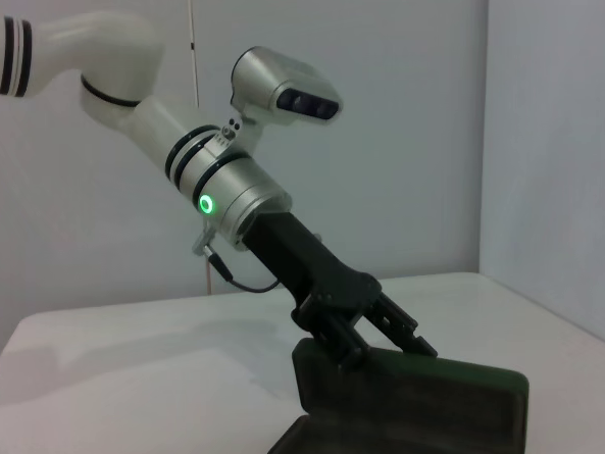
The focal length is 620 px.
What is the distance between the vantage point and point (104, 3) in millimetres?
716

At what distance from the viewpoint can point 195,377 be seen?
58.9cm

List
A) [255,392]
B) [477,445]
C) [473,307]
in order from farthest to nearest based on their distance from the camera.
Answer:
[473,307], [255,392], [477,445]

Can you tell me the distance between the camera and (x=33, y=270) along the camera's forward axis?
2.513 feet

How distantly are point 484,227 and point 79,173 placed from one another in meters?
0.545

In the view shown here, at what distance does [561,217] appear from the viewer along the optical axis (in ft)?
2.383

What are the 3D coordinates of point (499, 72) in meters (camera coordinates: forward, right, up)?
(0.814, 0.258, 0.202)

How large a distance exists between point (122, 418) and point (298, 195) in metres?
0.392

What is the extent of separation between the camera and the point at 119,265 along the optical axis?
78.8 cm

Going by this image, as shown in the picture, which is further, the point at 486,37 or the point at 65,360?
the point at 486,37

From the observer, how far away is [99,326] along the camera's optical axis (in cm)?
72.1

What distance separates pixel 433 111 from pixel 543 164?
0.167 meters

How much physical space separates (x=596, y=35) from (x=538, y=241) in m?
0.247

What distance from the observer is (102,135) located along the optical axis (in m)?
0.743

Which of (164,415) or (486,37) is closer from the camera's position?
(164,415)

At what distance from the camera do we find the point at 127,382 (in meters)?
0.584

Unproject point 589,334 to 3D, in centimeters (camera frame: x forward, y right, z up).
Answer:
(68.5, 31.5, -11.8)

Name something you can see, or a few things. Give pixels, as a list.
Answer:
- case (429, 408)
